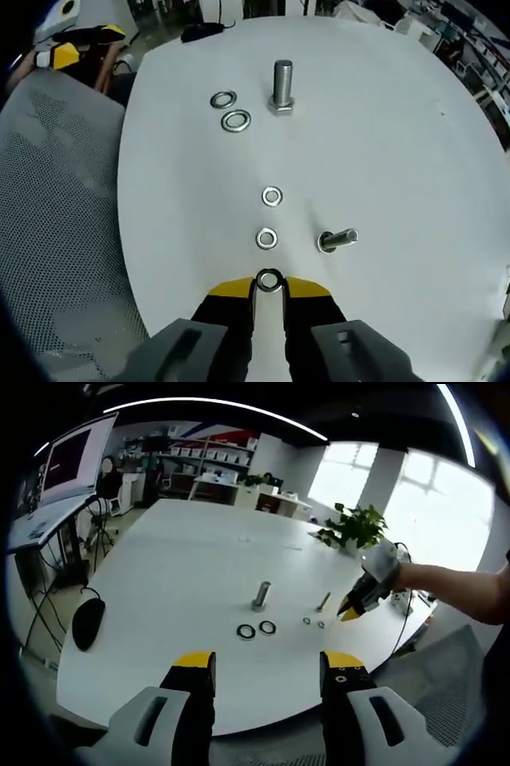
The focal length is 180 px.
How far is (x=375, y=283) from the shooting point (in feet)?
0.449

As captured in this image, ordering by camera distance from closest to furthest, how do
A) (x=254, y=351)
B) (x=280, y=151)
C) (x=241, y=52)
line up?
(x=254, y=351) < (x=280, y=151) < (x=241, y=52)

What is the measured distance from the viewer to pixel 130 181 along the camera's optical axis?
199mm

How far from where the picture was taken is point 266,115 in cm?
21.2

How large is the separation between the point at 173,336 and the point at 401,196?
23.7cm

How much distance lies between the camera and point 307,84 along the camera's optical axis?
231 millimetres

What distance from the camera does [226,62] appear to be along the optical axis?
267mm

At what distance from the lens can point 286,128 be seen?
202 mm

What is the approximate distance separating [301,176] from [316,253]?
77 mm

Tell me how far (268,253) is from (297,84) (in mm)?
228

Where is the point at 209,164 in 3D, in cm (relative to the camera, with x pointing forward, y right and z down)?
(19.4, -4.9, -2.8)

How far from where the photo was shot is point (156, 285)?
0.504 feet

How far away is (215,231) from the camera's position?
169 millimetres

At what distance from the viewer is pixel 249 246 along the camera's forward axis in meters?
0.162

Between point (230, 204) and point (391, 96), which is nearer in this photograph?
point (230, 204)

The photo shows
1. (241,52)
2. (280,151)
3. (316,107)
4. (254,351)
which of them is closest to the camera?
(254,351)

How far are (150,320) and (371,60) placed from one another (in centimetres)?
57.5

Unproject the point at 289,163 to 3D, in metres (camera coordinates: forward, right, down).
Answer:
(0.187, 0.036, -0.028)

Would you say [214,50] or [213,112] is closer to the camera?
[213,112]

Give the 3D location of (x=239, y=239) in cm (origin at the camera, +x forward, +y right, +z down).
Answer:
(16.4, -1.4, 4.5)

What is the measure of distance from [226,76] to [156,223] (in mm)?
235

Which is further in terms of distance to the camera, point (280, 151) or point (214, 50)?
point (214, 50)

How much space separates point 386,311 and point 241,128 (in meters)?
0.262
